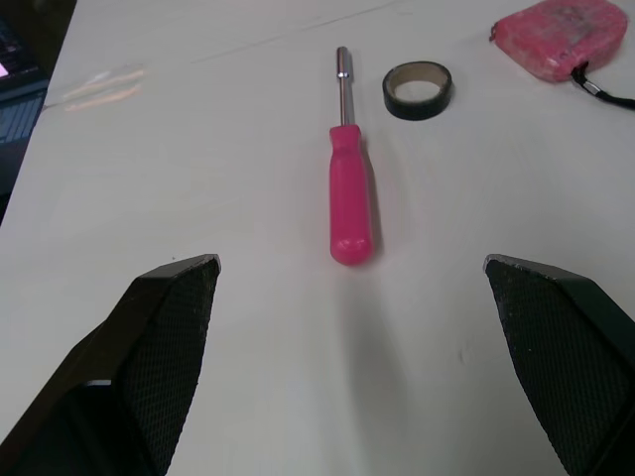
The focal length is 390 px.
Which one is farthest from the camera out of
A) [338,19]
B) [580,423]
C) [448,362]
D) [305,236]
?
[338,19]

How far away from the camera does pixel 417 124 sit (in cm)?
23.7

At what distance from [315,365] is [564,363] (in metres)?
0.116

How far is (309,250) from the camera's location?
0.204 m

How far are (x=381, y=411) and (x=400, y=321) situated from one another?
39mm

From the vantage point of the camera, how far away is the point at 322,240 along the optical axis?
0.671 feet

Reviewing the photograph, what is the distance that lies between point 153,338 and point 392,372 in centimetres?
12.1

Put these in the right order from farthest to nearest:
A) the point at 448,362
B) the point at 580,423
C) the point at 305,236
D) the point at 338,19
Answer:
the point at 338,19
the point at 305,236
the point at 448,362
the point at 580,423

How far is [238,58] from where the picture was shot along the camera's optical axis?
1.086 ft

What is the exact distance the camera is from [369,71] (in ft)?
0.901

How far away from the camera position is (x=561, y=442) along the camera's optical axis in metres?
0.071

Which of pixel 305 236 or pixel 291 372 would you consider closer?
pixel 291 372

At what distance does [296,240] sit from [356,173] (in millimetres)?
48

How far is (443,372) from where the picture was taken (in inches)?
6.10

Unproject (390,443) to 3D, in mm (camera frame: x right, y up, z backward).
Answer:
(27, -80, -147)

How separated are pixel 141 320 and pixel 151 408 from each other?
0.58 inches

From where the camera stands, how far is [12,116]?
0.801 m

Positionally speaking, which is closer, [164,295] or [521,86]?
[164,295]

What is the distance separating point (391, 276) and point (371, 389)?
2.10 inches

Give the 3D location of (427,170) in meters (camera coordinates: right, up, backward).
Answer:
(0.061, 0.037, -0.217)

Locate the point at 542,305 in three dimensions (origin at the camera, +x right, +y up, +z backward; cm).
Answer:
(4.5, -1.4, -7.7)

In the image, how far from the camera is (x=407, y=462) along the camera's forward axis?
0.141 metres

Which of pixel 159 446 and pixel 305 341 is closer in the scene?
pixel 159 446
